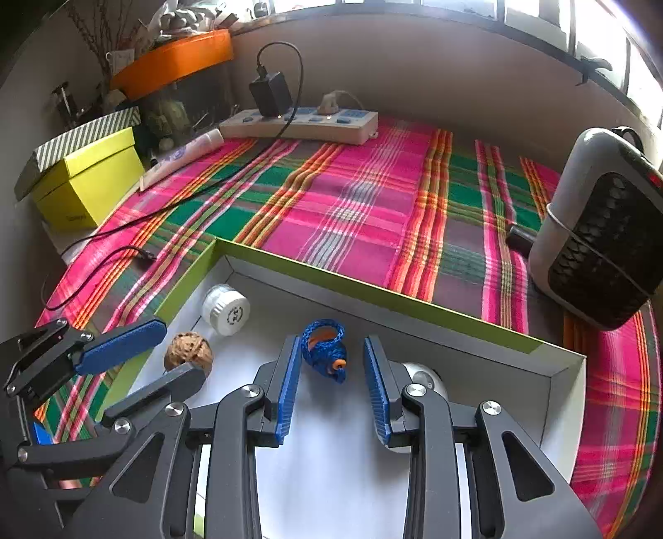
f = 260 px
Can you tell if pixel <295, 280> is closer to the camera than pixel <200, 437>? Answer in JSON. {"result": false}
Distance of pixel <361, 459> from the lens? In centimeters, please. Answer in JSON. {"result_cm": 10.4}
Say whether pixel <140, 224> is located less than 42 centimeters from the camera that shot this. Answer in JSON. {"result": true}
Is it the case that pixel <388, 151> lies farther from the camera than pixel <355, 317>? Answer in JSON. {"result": true}
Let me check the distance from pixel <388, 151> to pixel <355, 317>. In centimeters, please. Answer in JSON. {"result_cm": 22.2}
